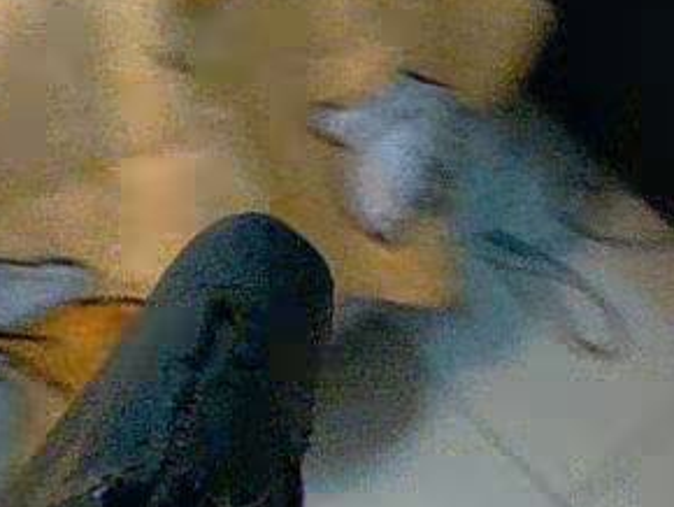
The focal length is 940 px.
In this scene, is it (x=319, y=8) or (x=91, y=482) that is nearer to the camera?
(x=91, y=482)

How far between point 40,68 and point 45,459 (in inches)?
17.40

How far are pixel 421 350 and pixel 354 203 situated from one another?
0.941ft

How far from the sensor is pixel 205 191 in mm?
558

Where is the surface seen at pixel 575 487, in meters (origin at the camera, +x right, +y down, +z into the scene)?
(0.212, 0.208, 0.829)

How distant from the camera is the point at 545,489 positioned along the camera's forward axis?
831 mm

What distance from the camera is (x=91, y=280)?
0.567 meters

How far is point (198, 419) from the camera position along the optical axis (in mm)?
69

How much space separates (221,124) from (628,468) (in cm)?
50.2

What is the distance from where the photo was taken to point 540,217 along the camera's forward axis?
3.271 feet

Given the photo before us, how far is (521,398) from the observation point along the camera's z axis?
87.9 cm

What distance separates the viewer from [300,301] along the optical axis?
9.1 centimetres

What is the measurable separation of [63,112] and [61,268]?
9.9 centimetres

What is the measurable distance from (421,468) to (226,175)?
397 mm

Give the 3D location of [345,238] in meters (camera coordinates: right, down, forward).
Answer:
(0.008, -0.011, 0.695)

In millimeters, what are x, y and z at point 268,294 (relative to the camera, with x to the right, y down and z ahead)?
(-6, 4, 85)

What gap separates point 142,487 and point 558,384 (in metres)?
0.854

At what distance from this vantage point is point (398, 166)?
66.3 cm

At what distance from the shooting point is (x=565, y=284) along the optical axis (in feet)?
3.095
